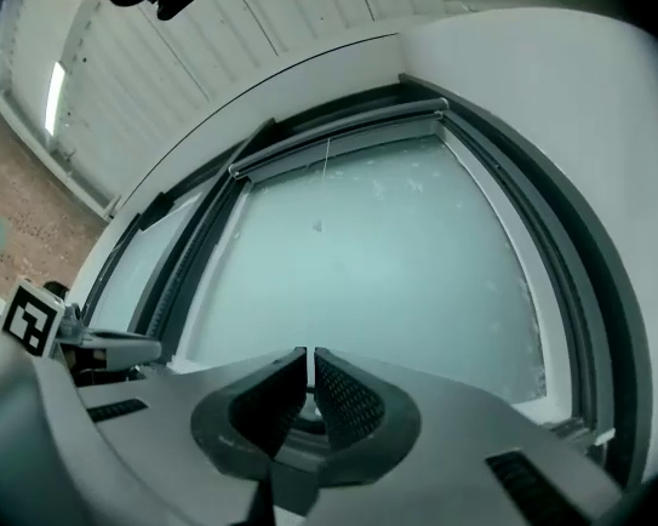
### What is the distance between the camera and pixel (196, 126)? Report lengths in cm. Tell me briefly.
Roughly 105 cm.

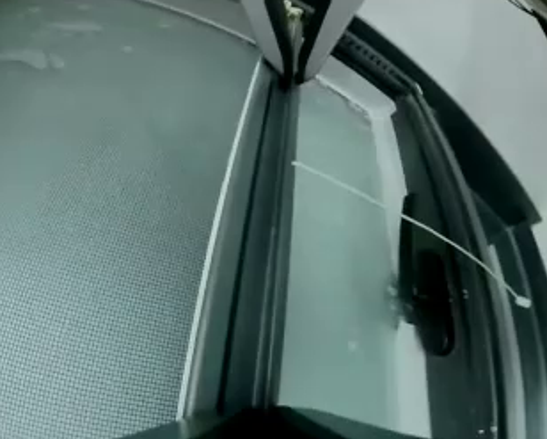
### What is the distance between the camera and pixel (194, 48)? Report lengths in cm. Tell me briefly.
Roughly 32 cm.

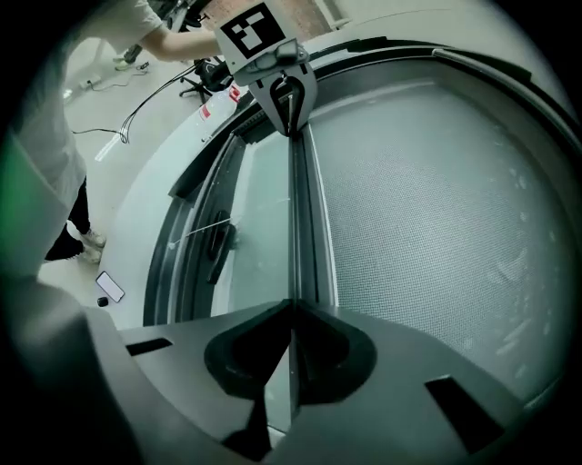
### What is the distance between the camera and pixel (406, 283)? Report lengths in cm. Tell me briefly.
Roughly 12 cm.

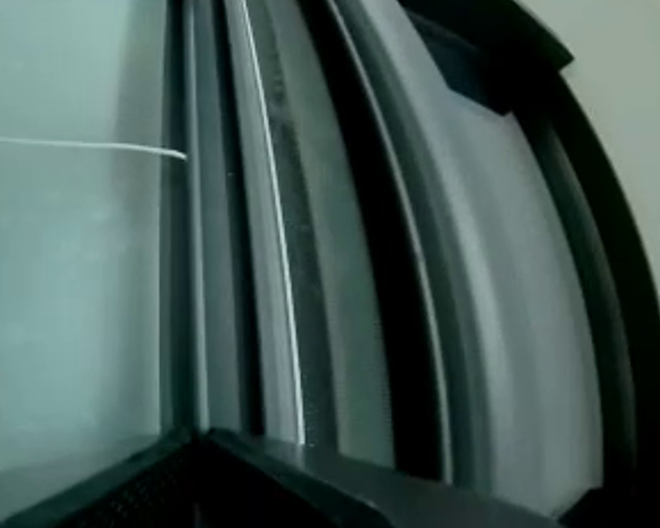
### What is the distance between the camera and pixel (495, 267)? Report lengths in cm. Tell me briefly.
Roughly 15 cm.

